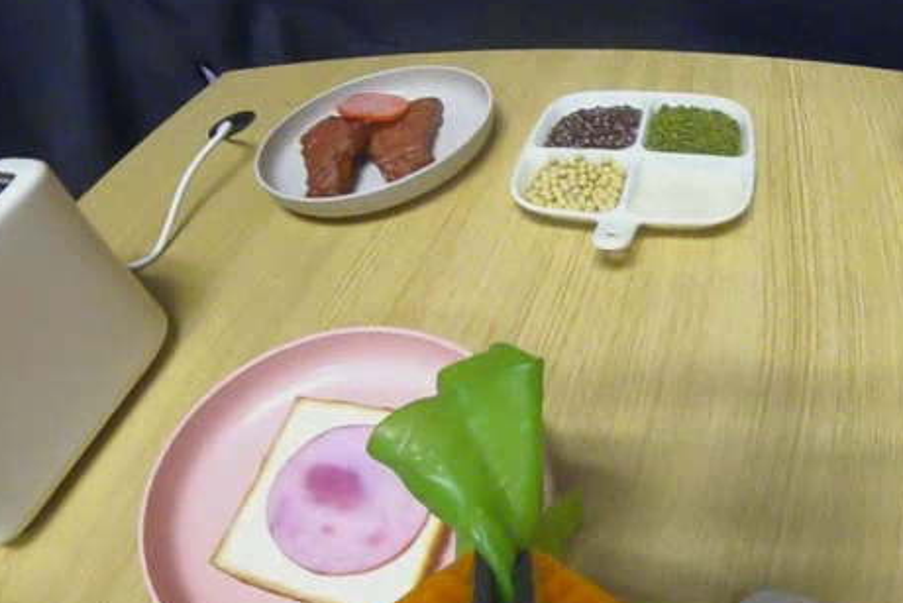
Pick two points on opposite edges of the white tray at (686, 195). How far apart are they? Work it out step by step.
Physical size ≈ 16.7 cm
Opposite edges: (515, 170), (754, 170)
Size in pixels = 754 − 515 = 239 px
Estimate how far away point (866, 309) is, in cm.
32.3
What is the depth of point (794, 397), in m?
0.296
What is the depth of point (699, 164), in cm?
41.8
